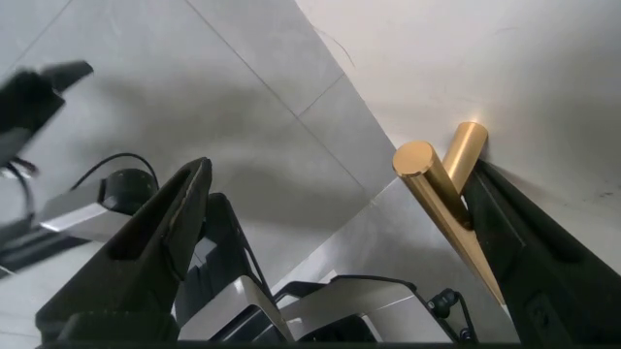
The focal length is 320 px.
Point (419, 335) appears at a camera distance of 497 mm.
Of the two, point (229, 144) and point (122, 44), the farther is point (229, 144).
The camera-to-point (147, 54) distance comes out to 508 mm.
